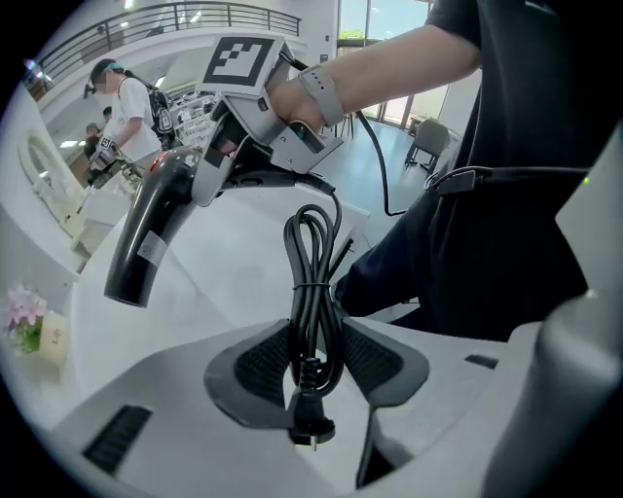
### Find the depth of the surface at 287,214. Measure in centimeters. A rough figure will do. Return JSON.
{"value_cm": 38}

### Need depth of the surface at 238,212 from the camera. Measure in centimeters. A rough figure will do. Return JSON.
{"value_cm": 40}

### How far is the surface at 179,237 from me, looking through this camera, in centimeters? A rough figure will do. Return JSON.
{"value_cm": 36}

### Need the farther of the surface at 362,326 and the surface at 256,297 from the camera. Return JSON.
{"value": "surface at 256,297"}

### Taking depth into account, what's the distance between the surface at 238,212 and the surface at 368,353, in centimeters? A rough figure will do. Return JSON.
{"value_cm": 45}

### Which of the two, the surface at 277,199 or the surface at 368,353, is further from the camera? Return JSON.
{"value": "surface at 277,199"}

